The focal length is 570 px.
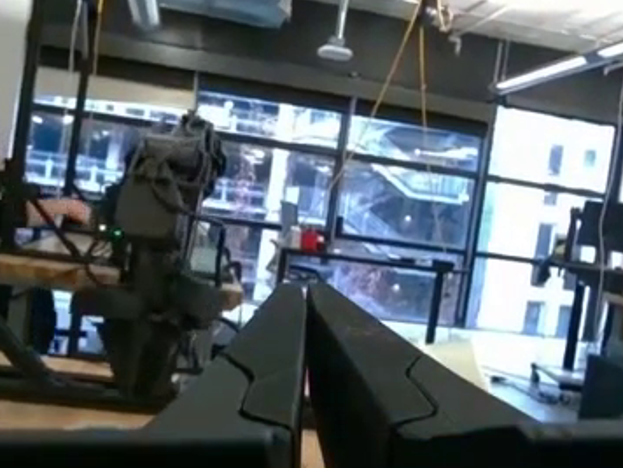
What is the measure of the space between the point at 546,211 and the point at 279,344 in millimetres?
5009

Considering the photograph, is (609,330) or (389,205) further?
(389,205)

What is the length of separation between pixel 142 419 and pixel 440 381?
0.69 meters

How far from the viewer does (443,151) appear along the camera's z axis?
180.29 inches

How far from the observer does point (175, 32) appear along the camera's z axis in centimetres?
413.0

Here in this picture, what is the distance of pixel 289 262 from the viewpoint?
168.27 inches

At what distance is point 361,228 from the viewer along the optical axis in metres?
4.49

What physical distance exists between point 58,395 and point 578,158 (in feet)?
15.70

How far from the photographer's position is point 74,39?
11.272 ft

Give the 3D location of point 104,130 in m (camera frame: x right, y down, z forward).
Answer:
(-1.459, -0.726, 3.856)

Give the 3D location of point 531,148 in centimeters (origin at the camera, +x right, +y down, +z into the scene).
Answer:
(173.9, -68.9, 467.0)

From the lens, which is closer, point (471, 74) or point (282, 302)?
point (282, 302)

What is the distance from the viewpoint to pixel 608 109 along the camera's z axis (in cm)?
465.5

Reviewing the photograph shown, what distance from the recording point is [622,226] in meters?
3.67

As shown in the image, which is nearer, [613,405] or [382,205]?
[613,405]

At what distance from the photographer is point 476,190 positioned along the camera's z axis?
4.59m

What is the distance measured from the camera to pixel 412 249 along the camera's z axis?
14.933ft

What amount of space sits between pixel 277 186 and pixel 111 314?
390.4 centimetres

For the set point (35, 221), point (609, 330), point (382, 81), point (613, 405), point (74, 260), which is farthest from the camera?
point (382, 81)

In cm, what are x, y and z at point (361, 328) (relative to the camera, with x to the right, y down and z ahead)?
(0.7, 1.4, 8.5)

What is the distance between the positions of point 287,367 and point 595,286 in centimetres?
406.2

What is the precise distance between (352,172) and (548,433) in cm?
446.7

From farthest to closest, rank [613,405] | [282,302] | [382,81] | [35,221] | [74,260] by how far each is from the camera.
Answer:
[382,81] > [613,405] > [35,221] > [74,260] > [282,302]
